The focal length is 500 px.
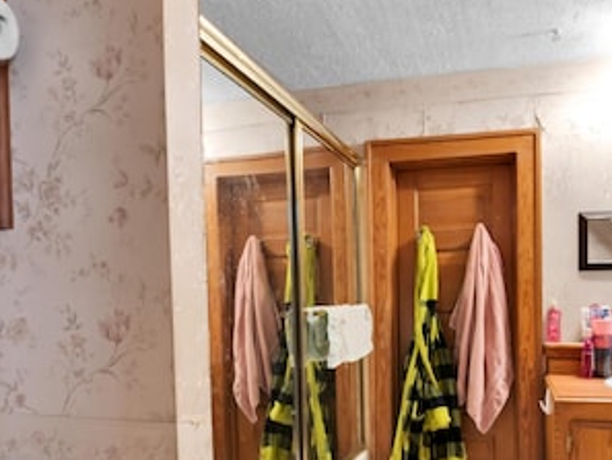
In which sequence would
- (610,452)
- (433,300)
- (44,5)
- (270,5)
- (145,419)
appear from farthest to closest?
(433,300), (270,5), (610,452), (44,5), (145,419)

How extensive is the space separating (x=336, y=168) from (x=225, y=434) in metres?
1.38

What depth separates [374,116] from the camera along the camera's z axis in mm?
2638

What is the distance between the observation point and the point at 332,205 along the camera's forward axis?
241 centimetres

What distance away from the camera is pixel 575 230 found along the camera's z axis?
7.31 ft

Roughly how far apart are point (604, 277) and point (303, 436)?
155 centimetres

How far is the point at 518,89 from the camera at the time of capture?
7.87 ft

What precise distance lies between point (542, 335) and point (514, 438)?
0.56 m

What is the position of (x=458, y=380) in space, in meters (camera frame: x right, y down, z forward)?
(0.77, 0.76, 2.33)

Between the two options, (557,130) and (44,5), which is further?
(557,130)

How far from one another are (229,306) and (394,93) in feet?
4.91

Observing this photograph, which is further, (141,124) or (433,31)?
(433,31)

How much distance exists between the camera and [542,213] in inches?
90.0

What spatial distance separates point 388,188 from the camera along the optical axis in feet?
8.44

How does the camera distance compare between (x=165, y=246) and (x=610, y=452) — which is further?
(x=610, y=452)

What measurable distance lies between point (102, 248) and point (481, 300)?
5.92ft

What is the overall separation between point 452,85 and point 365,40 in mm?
561

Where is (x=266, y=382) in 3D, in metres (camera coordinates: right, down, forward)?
(-0.13, 0.56, 1.81)

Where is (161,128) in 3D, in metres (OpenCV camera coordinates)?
(-0.23, -0.16, 0.95)

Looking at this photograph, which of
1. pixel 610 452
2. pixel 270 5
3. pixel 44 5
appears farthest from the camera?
pixel 270 5

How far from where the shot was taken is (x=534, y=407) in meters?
2.16

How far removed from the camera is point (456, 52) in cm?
228

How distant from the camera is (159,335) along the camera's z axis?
907mm
